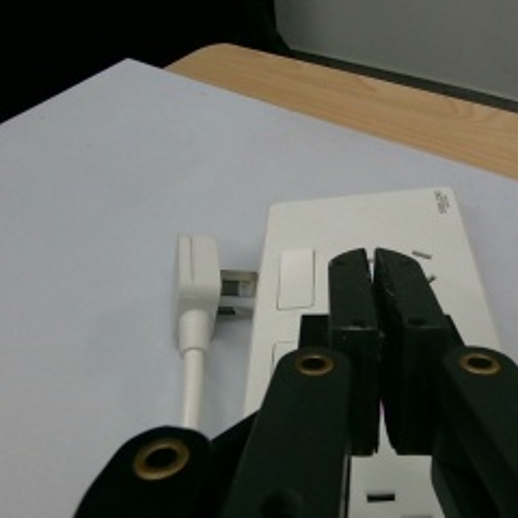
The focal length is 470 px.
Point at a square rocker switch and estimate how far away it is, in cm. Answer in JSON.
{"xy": [298, 279], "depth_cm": 18.4}
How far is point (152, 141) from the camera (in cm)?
32.1
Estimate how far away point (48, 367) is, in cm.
20.0
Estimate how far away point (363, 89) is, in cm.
37.7
